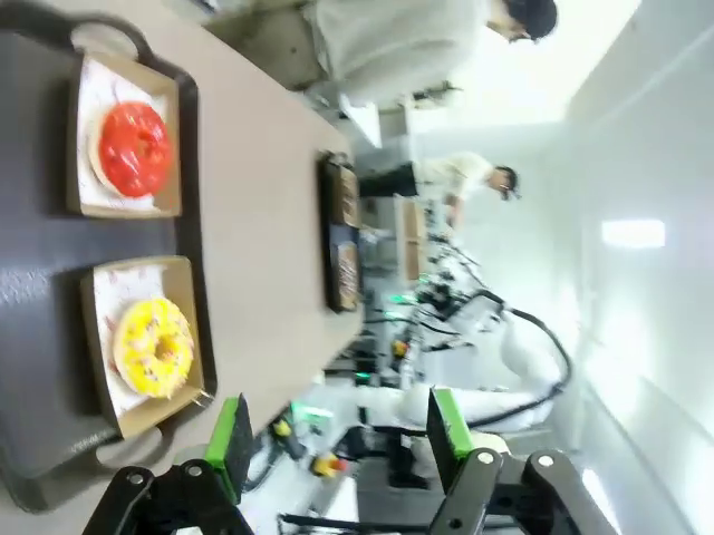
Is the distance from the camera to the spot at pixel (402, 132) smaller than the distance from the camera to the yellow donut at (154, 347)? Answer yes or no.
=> No
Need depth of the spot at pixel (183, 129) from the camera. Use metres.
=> 0.423 metres
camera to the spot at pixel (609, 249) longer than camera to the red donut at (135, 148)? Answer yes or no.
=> Yes
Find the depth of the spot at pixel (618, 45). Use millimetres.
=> 2314 millimetres
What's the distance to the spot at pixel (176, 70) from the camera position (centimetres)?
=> 38.4 centimetres
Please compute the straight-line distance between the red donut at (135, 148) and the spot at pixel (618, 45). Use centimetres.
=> 351.2 centimetres
